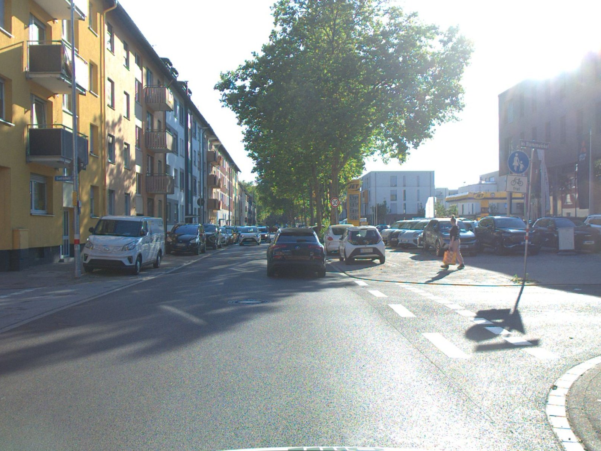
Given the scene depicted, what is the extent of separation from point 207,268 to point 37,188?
23.9 feet

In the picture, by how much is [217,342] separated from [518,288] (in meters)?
9.01

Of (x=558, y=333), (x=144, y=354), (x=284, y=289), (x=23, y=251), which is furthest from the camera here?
(x=23, y=251)

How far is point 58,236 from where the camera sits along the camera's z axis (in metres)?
24.3

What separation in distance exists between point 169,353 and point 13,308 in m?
6.02

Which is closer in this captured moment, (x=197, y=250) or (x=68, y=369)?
(x=68, y=369)

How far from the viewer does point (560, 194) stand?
46.5m

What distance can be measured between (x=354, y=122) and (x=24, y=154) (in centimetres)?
1592

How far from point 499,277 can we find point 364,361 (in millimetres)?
11037

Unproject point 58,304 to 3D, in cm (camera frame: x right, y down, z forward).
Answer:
(-482, 151, 1212)

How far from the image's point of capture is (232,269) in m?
21.5

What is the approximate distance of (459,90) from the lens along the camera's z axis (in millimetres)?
36108

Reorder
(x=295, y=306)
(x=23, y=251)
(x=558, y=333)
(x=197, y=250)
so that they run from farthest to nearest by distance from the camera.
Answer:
(x=197, y=250), (x=23, y=251), (x=295, y=306), (x=558, y=333)

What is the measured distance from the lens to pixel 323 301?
38.1 feet

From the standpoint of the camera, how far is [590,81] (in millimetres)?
40339

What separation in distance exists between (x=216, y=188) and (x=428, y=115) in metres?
49.4

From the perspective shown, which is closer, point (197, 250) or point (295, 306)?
point (295, 306)

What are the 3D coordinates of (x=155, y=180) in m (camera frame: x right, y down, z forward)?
(-9.63, -2.80, 40.29)

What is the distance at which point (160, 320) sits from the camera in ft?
31.8

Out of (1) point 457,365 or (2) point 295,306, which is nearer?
(1) point 457,365

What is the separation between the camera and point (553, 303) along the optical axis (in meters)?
10.9

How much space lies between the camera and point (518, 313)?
10.0m

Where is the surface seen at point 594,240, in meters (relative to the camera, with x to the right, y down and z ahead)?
(13.08, 0.63, 26.88)
